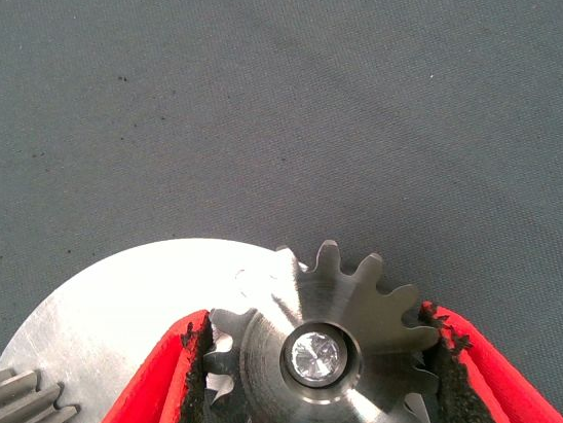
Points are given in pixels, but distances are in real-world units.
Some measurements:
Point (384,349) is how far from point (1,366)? 11 cm.
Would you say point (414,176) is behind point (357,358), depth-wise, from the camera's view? Yes.
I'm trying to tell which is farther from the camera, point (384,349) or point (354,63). Point (354,63).
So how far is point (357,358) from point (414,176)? 7 cm.
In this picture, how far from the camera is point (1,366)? 12 cm.
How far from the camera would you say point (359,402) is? 8 cm.
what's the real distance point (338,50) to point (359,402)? 11 cm.
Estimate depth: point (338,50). 13 cm.
